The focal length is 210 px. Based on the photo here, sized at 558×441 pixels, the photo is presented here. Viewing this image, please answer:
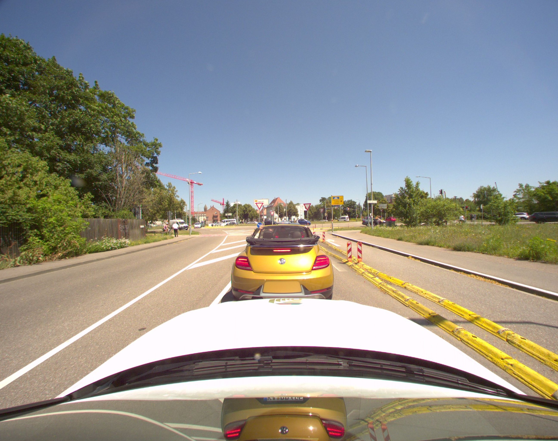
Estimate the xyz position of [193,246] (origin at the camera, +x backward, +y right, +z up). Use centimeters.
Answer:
(-1436, -613, -185)

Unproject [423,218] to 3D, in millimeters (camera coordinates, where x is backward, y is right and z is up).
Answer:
(-24321, 16362, 112)

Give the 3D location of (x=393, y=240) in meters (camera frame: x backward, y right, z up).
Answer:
(-12.84, 6.83, -1.31)

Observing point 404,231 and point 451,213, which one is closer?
point 404,231

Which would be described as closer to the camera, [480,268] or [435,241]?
[480,268]

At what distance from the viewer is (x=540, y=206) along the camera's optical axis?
4640 centimetres

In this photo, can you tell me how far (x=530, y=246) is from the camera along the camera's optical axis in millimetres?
6354

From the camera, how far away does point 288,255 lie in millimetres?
3557

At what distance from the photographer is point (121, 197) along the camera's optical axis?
692 inches

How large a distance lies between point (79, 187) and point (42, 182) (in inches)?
212

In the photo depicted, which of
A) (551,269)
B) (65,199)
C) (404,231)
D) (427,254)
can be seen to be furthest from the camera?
(404,231)

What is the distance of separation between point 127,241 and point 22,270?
784cm

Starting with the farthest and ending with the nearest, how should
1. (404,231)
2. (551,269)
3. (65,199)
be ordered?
(404,231) > (65,199) > (551,269)

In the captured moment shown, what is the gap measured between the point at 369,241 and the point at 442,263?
22.2 ft

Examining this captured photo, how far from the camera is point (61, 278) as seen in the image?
6472 mm

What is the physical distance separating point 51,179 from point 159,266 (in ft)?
35.6

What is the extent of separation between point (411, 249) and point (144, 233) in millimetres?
20141

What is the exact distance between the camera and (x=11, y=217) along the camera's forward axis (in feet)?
28.1

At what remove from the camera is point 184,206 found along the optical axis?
37432mm

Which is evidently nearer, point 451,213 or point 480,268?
point 480,268

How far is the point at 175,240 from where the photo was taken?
19546mm

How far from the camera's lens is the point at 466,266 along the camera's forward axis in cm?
614

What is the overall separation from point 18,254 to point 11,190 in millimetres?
4668
